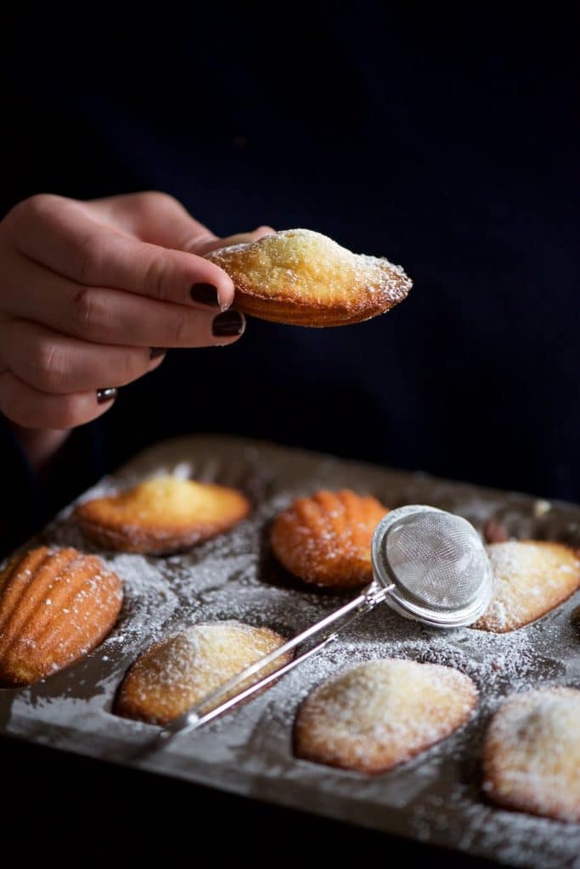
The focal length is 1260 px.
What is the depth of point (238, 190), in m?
0.58
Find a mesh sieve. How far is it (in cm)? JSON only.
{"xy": [432, 566], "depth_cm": 46.4}
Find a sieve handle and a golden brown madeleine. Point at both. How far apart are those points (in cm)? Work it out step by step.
Sieve handle: at (253, 669), depth ≈ 42.0 cm
Golden brown madeleine: at (310, 280), depth ≈ 42.7 cm
Gap in the image plane ≈ 13.3 cm
Depth gap = 42.7 - 42.0 = 0.7 cm
Straight-line distance = √(gap in the image plane² + depth gap²) = √(13.3² + 0.7²) = 13.3 cm
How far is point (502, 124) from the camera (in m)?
0.56
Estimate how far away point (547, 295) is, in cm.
58.9
